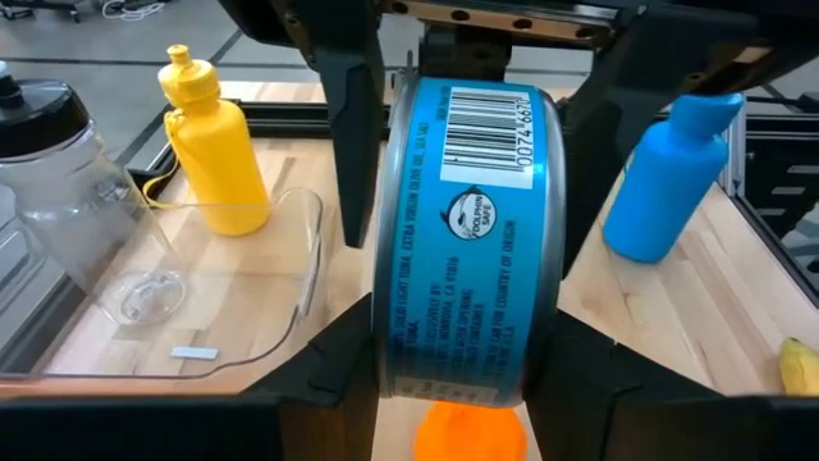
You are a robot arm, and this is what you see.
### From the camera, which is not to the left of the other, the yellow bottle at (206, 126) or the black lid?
the yellow bottle

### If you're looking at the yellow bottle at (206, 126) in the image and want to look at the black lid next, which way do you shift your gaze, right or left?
left

